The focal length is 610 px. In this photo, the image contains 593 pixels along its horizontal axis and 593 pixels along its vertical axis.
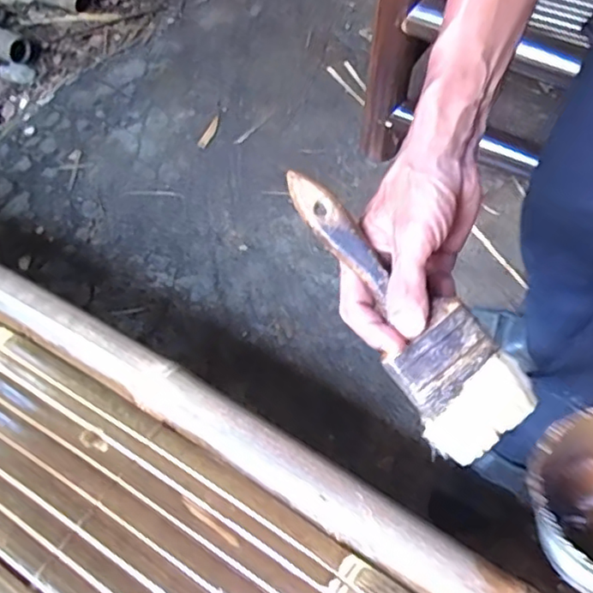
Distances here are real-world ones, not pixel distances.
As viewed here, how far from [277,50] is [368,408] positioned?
3.023 feet

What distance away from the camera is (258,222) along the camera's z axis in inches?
47.47

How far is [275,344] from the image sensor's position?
1.06m

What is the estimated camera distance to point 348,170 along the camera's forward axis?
128.2 cm

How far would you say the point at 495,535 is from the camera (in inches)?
34.85

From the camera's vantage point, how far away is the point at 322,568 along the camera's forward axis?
0.55 m

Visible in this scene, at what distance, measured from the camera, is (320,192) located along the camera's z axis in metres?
0.37

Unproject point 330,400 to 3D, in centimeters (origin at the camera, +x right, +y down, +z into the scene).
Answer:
(5.7, 17.5, 103.0)

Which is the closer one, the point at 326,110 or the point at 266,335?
the point at 266,335

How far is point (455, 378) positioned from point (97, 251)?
0.95 m

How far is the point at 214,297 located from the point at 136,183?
33.8 cm

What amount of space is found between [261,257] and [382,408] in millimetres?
357

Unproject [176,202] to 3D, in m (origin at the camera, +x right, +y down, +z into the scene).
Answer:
(-0.244, -0.190, 1.244)

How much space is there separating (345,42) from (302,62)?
4.71 inches

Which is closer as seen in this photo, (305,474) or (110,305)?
(305,474)

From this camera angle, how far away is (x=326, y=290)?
1120 mm

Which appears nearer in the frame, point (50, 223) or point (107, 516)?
point (107, 516)

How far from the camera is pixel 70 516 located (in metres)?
0.57

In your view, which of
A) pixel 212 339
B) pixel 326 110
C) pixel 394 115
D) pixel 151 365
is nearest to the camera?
pixel 151 365

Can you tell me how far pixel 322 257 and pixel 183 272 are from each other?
0.26 m

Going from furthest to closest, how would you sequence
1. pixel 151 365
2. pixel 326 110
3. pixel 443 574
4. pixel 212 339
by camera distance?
pixel 326 110, pixel 212 339, pixel 151 365, pixel 443 574

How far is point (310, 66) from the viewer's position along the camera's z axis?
1.46 metres

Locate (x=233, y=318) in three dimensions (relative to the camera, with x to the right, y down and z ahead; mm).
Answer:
(-110, 38, 1075)
